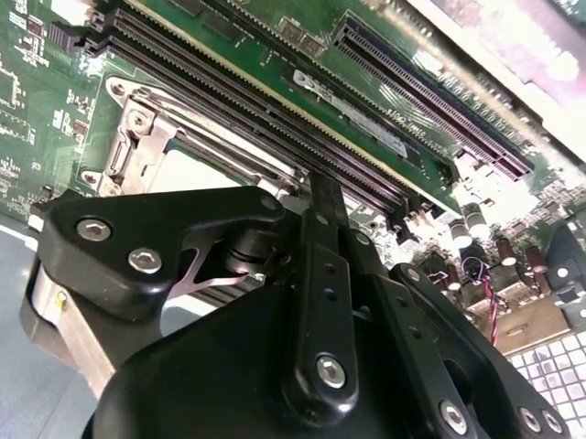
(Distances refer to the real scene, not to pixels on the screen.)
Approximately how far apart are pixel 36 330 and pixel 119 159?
9.7 cm

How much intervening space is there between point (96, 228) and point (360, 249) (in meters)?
0.075

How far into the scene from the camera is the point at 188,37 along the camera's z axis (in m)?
0.094

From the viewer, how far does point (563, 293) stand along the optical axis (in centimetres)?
15.9

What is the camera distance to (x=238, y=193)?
0.109 meters

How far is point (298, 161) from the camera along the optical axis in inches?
6.05

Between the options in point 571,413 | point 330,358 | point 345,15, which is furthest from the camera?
point 571,413

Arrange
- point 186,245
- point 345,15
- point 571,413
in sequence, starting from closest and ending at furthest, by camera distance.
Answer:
1. point 186,245
2. point 345,15
3. point 571,413

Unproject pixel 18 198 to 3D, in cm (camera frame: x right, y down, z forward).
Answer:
(-14.8, -1.1, 19.4)

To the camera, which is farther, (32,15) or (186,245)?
(32,15)

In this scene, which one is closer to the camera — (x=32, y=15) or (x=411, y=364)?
(x=411, y=364)

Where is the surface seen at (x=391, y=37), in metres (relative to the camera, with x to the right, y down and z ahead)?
(0.033, -0.059, 0.118)

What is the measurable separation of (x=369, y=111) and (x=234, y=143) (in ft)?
0.184

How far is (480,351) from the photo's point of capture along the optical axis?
0.296ft

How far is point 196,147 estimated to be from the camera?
6.02 inches

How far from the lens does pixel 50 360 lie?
0.180 m

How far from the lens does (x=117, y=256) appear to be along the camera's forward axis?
2.75 inches

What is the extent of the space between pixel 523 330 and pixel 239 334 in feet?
0.532

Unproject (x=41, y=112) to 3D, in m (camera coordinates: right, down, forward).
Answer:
(-0.108, -0.045, 0.155)

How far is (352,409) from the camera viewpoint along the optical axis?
0.213 feet

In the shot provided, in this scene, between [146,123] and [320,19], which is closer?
[320,19]

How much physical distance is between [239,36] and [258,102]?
29 mm

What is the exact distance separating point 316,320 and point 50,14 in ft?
0.458
